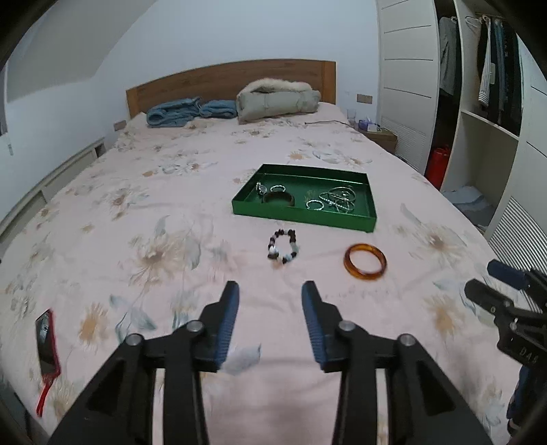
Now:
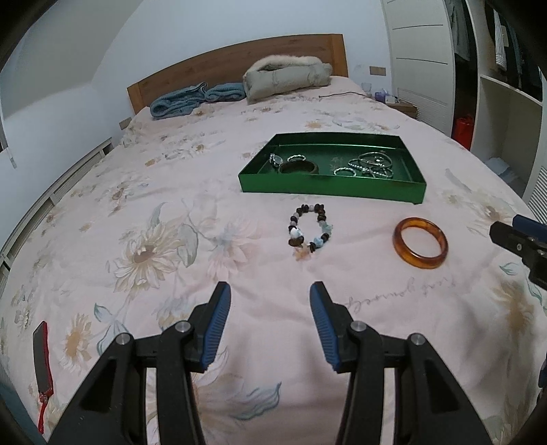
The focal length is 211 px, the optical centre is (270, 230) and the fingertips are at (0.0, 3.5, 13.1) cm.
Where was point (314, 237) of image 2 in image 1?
[286, 254]
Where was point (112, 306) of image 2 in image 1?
[128, 297]
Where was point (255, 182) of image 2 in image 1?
[244, 208]
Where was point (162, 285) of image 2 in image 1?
[173, 282]
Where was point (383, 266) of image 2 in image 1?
[333, 276]
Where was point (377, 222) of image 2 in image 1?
[334, 245]
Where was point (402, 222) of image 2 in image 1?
[352, 246]
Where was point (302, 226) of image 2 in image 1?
[278, 245]
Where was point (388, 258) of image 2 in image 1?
[338, 271]
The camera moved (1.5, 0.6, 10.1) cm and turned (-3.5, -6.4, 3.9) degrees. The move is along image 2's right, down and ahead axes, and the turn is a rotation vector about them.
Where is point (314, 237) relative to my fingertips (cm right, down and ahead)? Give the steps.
Match in image 1: (286, 254)
Lens distortion: small
Without the rotation = (286, 254) rotated by (3.5, 6.4, -3.9) degrees = (311, 239)
Disparity in x = 311 - 314 = -3 px, too small to triangulate
Estimated depth ≈ 24.6 cm
Right of the camera = (x - centre x) * depth / focal length = (314 - 270) * 24.6 / 211 = 5.1 cm
Down from the camera = (y - centre y) * depth / focal length = (237 - 230) * 24.6 / 211 = 0.8 cm
From the fingertips = (right, down, depth) - fingertips = (5.1, 0.8, 24.6) - (0.0, 3.5, 13.1) = (5.1, -2.7, 11.5) cm
Would the fingertips close on that exact spot? no
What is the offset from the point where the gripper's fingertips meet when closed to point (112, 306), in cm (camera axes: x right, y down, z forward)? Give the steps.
Match in image 1: (128, 297)
Lens distortion: too large to triangulate
Estimated depth ≈ 20.9 cm
Right of the camera ≈ -21.3 cm
Down from the camera ≈ 10.2 cm
From the fingertips = (right, down, depth) - fingertips = (-21.3, 10.2, 20.9) - (0.0, 3.5, 13.1) = (-21.3, 6.7, 7.8) cm
Would the fingertips close on that exact spot? no
